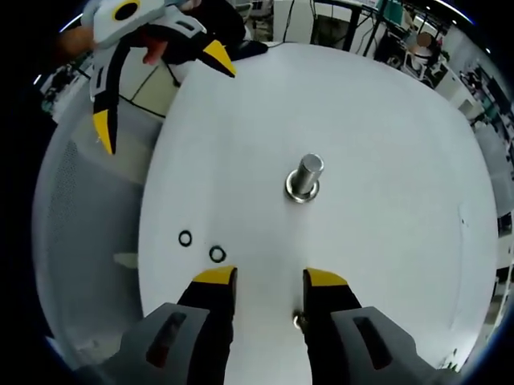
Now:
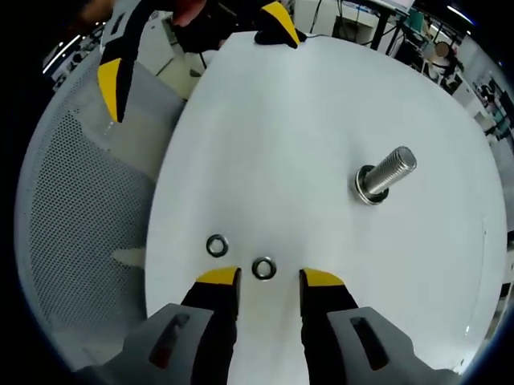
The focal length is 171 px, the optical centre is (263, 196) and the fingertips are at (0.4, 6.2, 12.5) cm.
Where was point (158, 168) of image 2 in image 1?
[143, 181]
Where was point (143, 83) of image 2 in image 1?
[124, 114]
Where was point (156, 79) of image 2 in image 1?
[134, 105]
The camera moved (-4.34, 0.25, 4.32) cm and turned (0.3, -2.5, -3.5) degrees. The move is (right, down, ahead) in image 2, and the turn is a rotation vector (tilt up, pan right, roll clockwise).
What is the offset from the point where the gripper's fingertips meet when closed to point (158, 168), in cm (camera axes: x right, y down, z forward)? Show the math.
Same point in image 1: (143, 181)
Lens distortion: too large to triangulate
Depth ≈ 17.4 cm
Right of the camera ≈ -12.5 cm
Down from the camera ≈ -3.3 cm
Offset = (right, down, depth) − fingertips = (-12.5, -3.3, 17.4) − (0.4, 6.2, 12.5) = (-12.9, -9.5, 4.9) cm
Between the fingers? no
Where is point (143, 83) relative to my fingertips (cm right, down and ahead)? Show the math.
Same point in image 1: (124, 114)
Lens distortion: too large to triangulate
Depth ≈ 13.1 cm
Right of the camera ≈ -14.4 cm
Down from the camera ≈ -13.6 cm
Offset = (right, down, depth) − fingertips = (-14.4, -13.6, 13.1) − (0.4, 6.2, 12.5) = (-14.8, -19.8, 0.6) cm
Between the fingers? no
